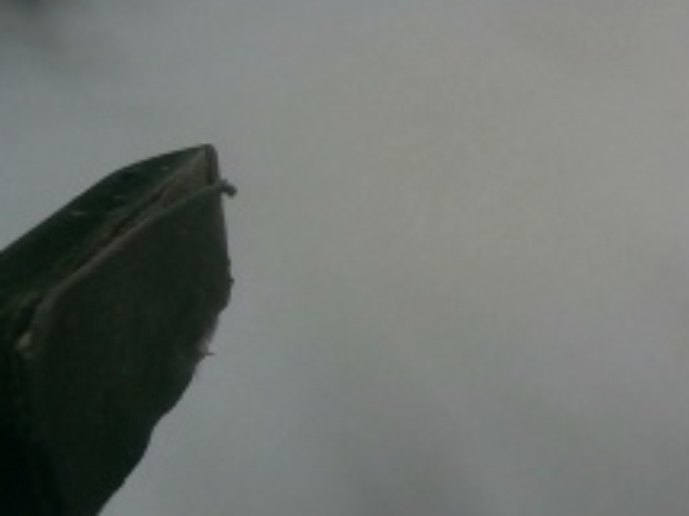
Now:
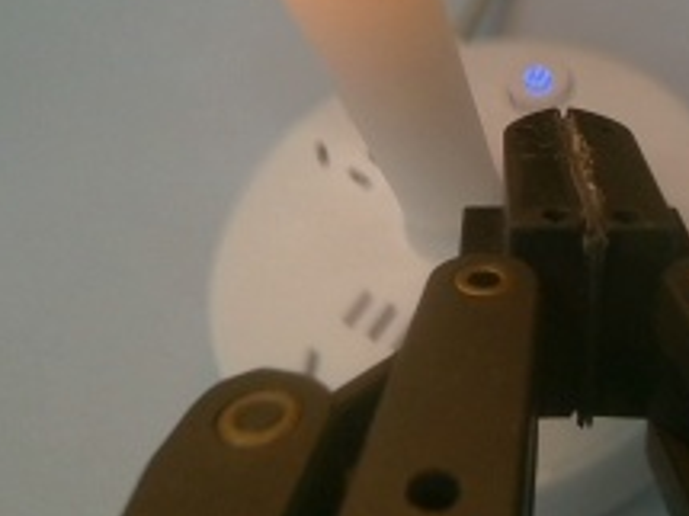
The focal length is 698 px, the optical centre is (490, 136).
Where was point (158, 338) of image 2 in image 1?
[648, 21]
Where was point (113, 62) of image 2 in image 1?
out of view
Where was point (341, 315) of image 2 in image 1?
out of view
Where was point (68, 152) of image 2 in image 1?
out of view
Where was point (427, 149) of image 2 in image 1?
out of view
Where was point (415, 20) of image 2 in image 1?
out of view
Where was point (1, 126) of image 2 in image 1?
out of view
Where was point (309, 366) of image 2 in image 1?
out of view
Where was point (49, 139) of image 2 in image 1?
out of view
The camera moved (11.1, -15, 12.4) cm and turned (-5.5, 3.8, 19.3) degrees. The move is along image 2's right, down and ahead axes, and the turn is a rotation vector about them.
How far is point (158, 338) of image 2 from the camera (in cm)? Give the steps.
In image 1: (648, 21)
Lens distortion: small
Corrected for the turn = (648, 21) rotated by (5.5, -3.8, -19.3) degrees = (545, -85)
Parallax in y = -85 - 338 = -423 px
Pixels from centre = -85 - 136 = -221 px
Depth = (focal length * move down - pixels from centre * move ahead) / parallax = (698 * (-15) - (-221) * 12.4) / (-423) = (-10470 - (-2740.4)) / (-423) = -7729.6 / (-423) = 18.3 cm
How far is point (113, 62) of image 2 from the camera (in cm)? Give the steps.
In image 1: out of view, so can't triangulate
Estimated depth: about 26.8 cm
